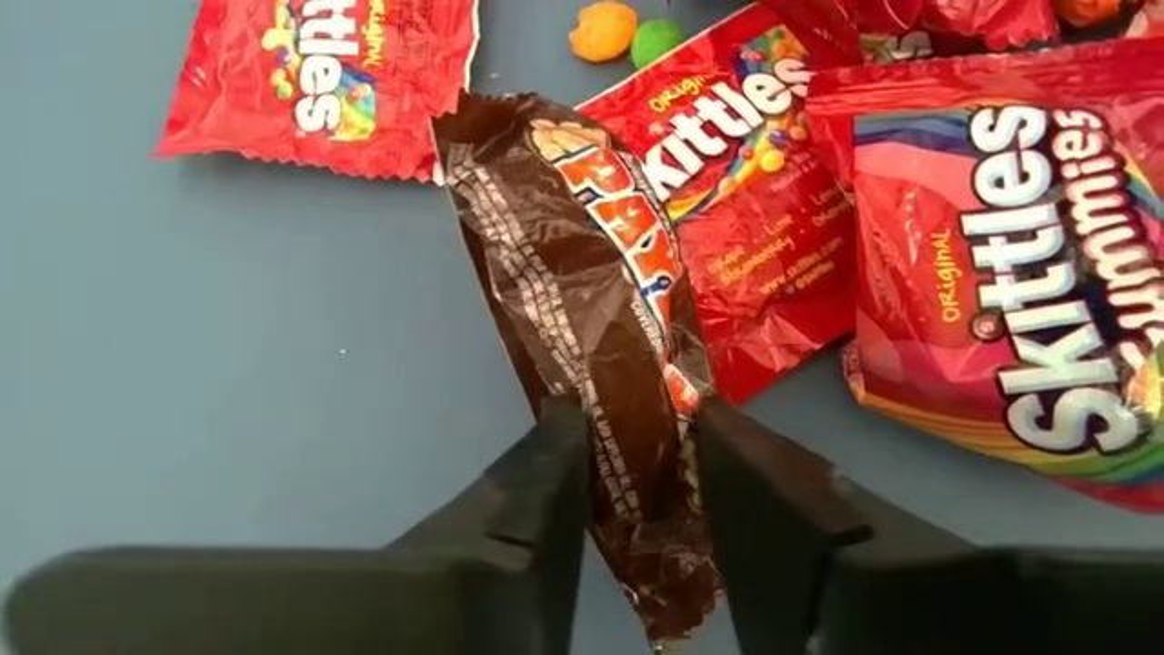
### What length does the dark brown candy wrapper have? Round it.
Approx. 4 inches.

